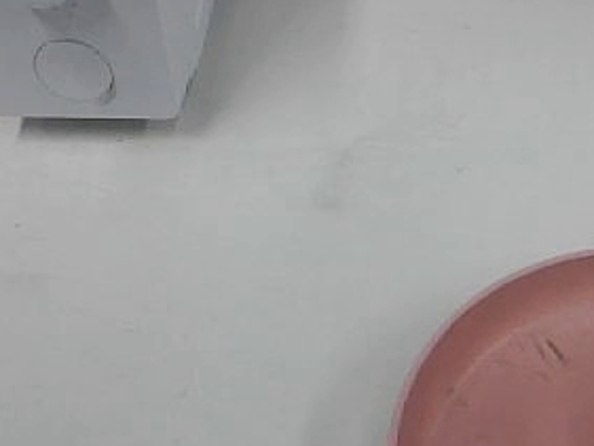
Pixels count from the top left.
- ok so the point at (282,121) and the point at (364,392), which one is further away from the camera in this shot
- The point at (282,121).
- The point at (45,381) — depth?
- 44.4 cm.
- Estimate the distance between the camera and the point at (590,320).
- 42.9 cm.
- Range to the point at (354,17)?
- 61.1 cm.
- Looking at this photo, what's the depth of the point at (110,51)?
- 50.5 cm.
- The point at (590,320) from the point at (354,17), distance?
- 25.6 cm.
